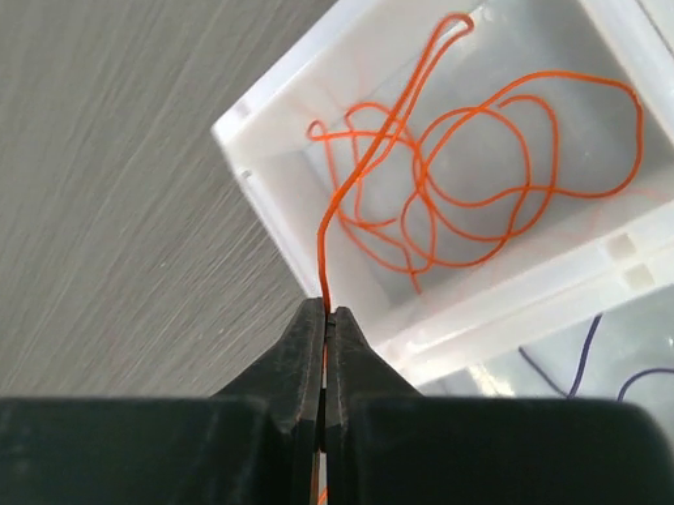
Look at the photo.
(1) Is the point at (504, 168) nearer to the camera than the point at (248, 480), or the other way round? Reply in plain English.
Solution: The point at (248, 480) is closer to the camera.
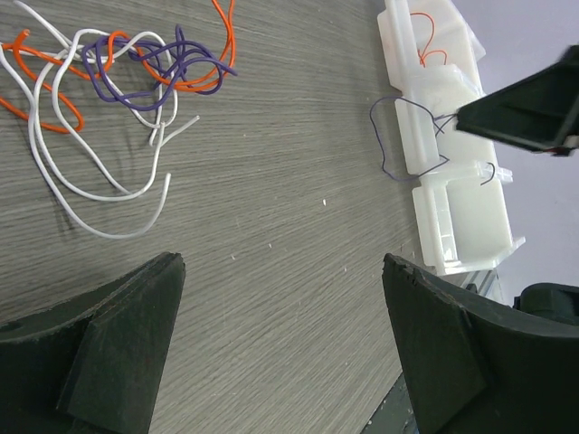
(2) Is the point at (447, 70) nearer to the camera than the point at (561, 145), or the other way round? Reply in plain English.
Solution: The point at (561, 145) is closer to the camera.
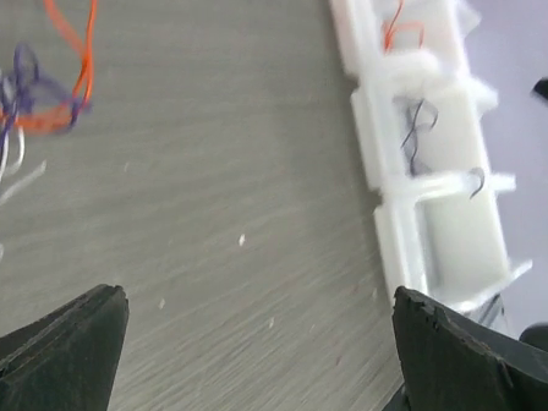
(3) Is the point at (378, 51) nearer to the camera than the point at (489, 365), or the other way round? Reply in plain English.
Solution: The point at (489, 365) is closer to the camera.
